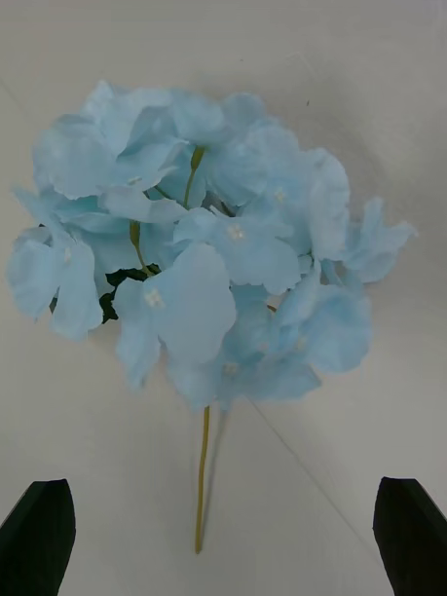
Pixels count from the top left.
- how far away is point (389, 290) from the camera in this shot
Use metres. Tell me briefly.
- Roughly 0.191 m.
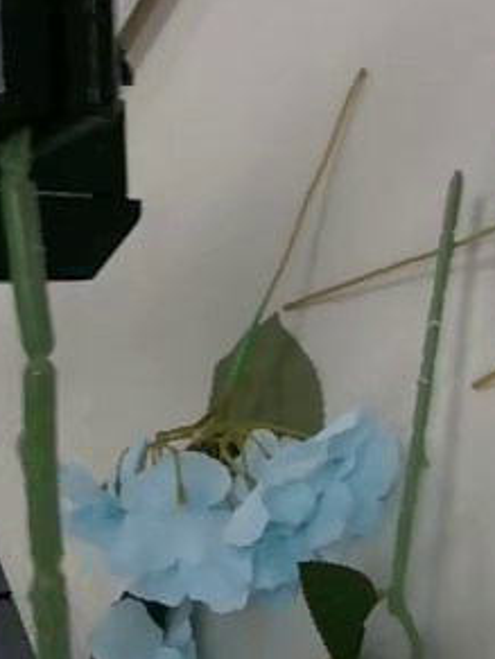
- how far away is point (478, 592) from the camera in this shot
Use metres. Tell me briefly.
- Roughly 0.363 m.
